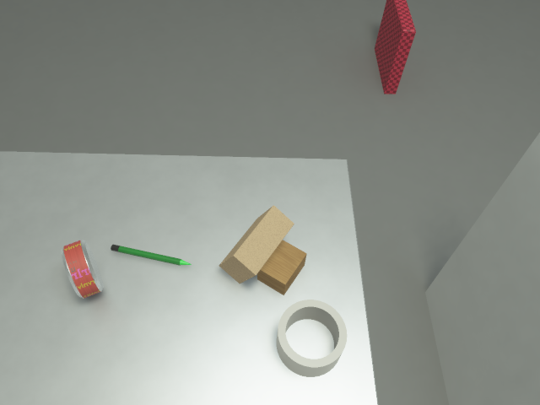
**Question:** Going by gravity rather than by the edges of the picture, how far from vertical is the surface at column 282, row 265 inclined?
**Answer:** ~90°

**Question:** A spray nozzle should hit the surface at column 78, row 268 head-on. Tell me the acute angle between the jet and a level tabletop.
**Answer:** ~61°

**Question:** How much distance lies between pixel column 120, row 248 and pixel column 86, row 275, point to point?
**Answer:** ~0.103 meters

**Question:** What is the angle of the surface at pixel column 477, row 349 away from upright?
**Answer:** ~0°

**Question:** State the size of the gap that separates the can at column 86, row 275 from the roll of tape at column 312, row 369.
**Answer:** ~0.272 meters

